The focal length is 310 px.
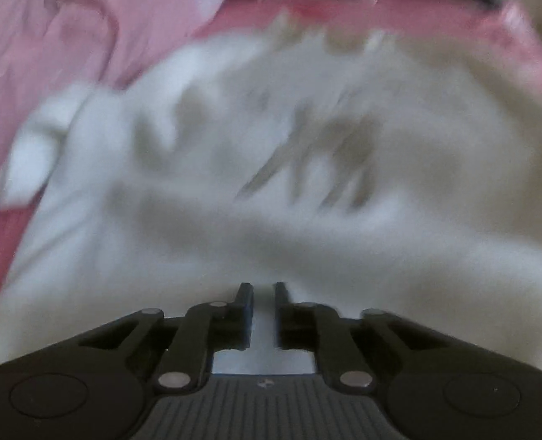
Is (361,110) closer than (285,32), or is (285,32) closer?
(361,110)

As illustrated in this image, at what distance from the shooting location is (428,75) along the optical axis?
27.6 cm

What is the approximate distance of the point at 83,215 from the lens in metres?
0.24

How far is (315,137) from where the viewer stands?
24.1cm

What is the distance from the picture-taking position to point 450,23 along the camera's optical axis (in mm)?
430

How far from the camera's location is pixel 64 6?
361 millimetres

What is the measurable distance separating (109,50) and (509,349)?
552 mm

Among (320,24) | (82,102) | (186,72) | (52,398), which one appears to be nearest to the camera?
(52,398)

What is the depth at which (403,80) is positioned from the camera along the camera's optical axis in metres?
0.28

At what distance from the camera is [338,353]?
0.07 metres

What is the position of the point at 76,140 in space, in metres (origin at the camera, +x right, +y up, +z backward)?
(-0.186, 0.075, -0.254)

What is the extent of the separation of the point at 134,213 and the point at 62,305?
0.318ft

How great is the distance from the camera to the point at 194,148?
250mm

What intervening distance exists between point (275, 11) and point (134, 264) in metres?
0.55

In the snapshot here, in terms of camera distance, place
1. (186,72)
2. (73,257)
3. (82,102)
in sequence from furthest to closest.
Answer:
1. (186,72)
2. (82,102)
3. (73,257)

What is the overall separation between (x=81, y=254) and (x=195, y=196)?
0.11m

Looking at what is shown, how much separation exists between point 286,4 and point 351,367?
67.6cm

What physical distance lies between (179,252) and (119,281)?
5.1cm

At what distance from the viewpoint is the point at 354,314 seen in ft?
0.54

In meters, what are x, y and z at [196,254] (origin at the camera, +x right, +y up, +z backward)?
(-0.049, -0.023, -0.207)

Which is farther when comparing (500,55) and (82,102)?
(500,55)

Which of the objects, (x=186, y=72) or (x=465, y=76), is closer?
(x=465, y=76)

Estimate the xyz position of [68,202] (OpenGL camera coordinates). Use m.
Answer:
(-0.188, 0.015, -0.250)
